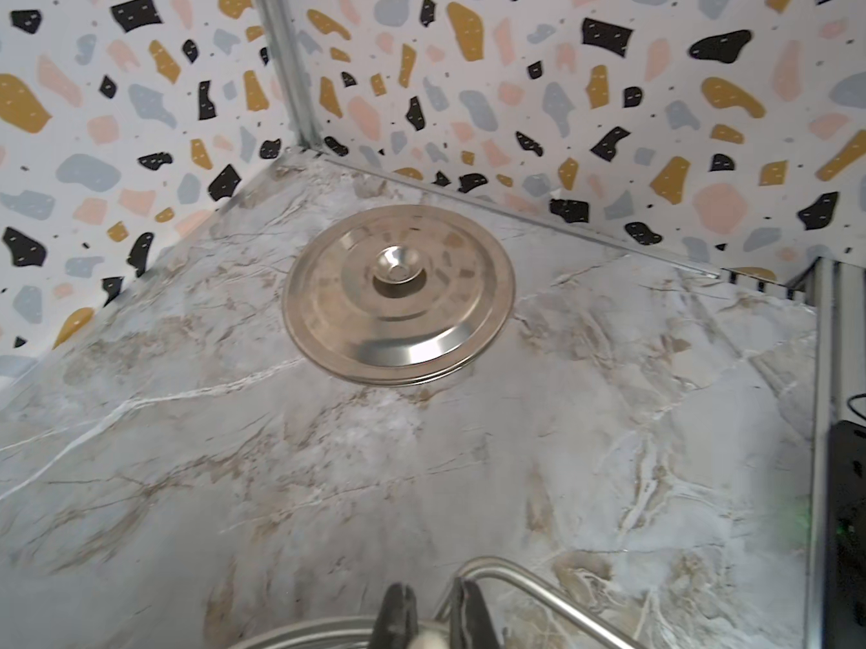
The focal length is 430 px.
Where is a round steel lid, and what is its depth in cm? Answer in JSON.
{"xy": [398, 291], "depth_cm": 46.6}
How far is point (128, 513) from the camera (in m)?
0.365
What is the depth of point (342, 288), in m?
0.479
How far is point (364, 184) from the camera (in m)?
0.601
